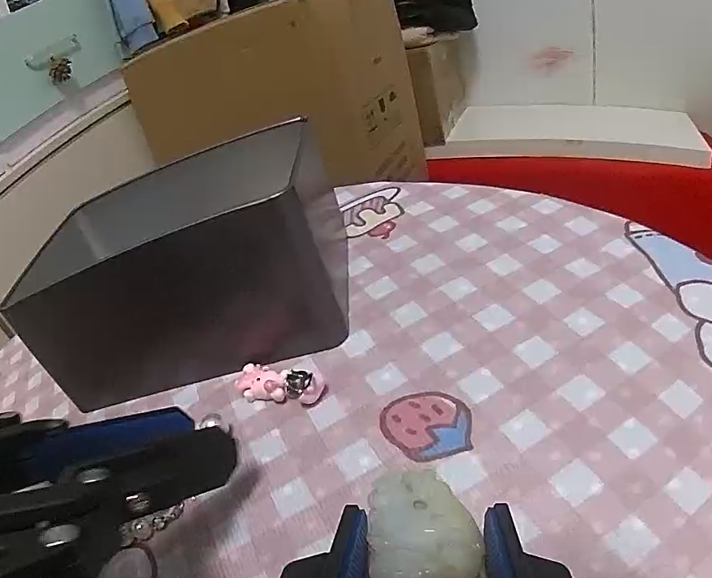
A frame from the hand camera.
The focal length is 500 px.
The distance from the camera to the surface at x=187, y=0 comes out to 95.7 cm.
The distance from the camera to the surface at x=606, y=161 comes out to 102.9 cm.
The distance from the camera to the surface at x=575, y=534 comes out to 11.2 cm.
